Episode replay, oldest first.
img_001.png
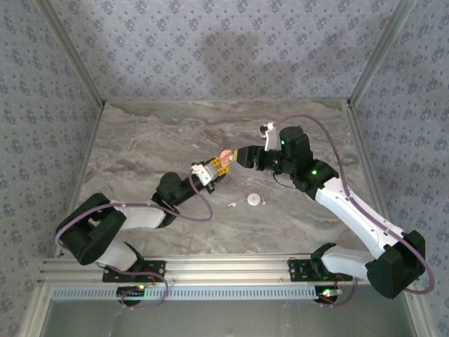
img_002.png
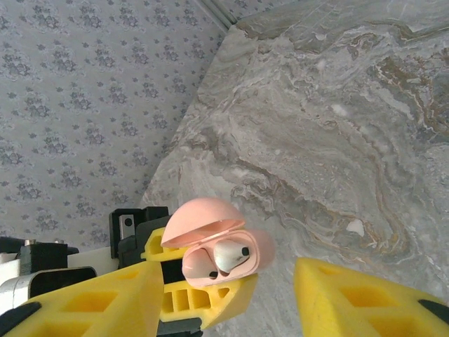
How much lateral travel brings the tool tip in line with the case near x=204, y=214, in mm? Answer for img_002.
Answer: 11 millimeters to the left
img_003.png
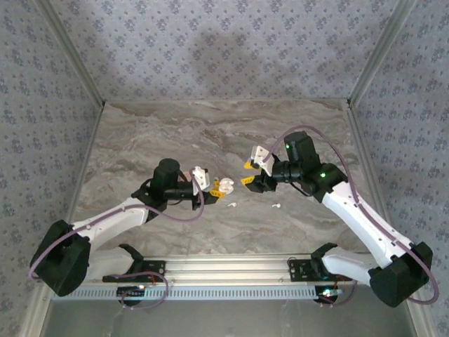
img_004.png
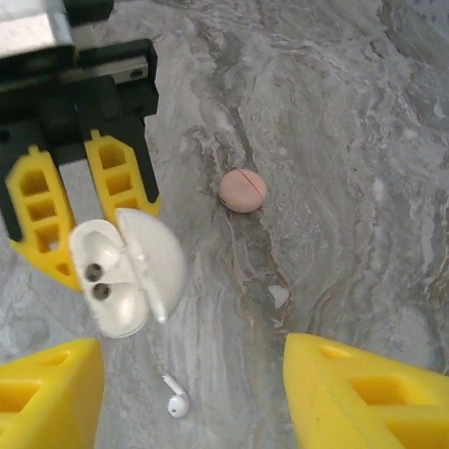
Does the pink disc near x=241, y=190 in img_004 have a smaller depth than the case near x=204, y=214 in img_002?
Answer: no
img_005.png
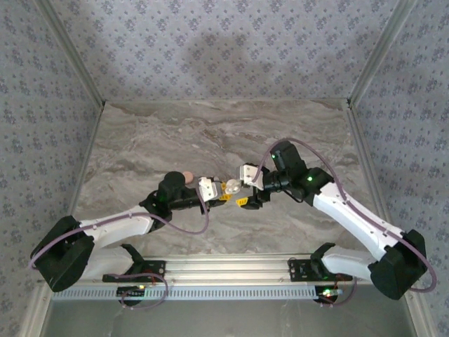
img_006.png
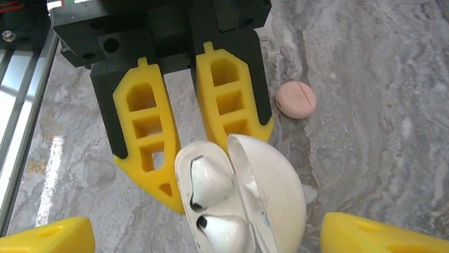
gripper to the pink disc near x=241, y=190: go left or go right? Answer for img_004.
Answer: right
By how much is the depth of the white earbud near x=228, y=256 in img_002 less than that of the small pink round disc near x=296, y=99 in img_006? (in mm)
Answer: 238 millimeters
